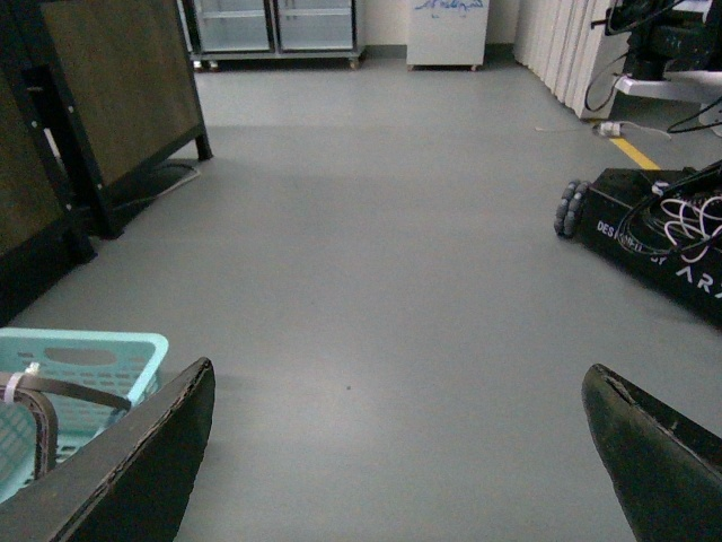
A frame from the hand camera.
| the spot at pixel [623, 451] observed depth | 8.6 cm |
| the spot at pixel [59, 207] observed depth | 105.8 cm |
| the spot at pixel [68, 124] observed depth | 108.1 cm |
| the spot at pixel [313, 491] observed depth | 63.3 cm |
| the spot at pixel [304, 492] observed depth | 63.1 cm |
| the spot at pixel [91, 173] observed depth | 115.6 cm |
